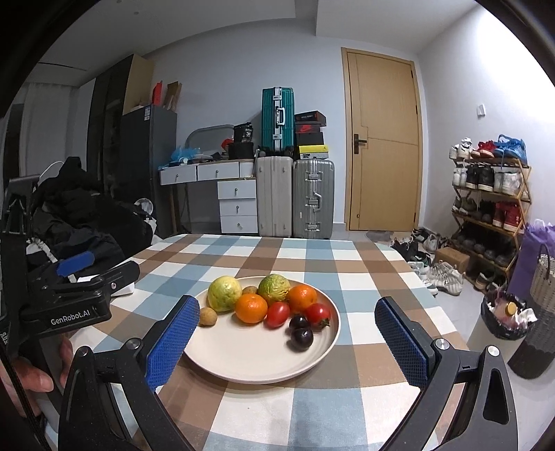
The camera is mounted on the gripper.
the surface at (430, 107) vs the surface at (178, 111) farther: the surface at (178, 111)
yellow-green fruit visible: Y
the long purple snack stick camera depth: no long purple snack stick in this image
depth of the surface at (395, 380): 16.7 cm
